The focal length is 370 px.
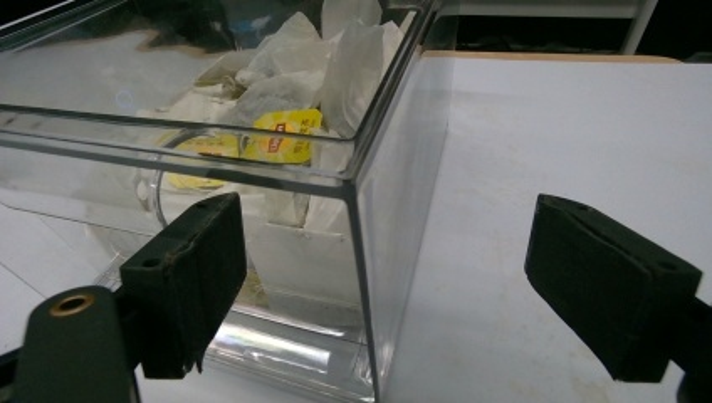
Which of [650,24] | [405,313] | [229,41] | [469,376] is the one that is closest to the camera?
[469,376]

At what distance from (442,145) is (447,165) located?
0.015 metres

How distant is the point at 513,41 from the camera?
1.828 meters

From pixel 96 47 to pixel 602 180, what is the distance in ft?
0.873

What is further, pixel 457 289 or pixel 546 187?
pixel 546 187

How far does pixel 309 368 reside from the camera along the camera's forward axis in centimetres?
14.6

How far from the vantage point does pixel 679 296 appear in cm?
6.1

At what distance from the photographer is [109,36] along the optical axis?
0.550 ft

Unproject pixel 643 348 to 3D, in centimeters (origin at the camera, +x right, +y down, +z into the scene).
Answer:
(5.2, 2.6, 6.5)

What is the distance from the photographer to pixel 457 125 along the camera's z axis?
25.7 cm

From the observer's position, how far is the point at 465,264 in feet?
0.572

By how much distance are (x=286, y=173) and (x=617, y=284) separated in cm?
6.4

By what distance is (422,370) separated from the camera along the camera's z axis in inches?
5.59

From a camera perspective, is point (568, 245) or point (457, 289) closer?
point (568, 245)

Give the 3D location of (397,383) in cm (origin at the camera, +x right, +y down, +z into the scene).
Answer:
(1.6, 7.0, 13.9)

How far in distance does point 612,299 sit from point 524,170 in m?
0.163

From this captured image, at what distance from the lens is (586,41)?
1668mm
